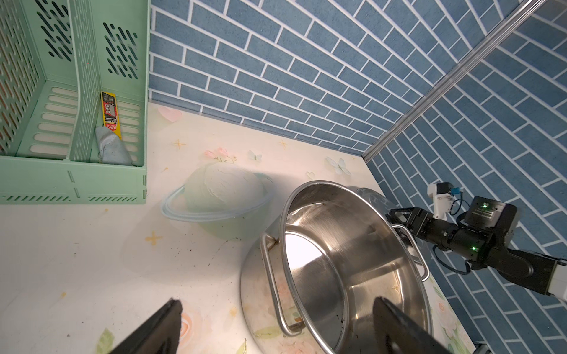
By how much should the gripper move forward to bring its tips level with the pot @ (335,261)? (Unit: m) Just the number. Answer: 0.264
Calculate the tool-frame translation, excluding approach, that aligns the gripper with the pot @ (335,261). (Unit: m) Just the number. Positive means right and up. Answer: 0.130, -0.244
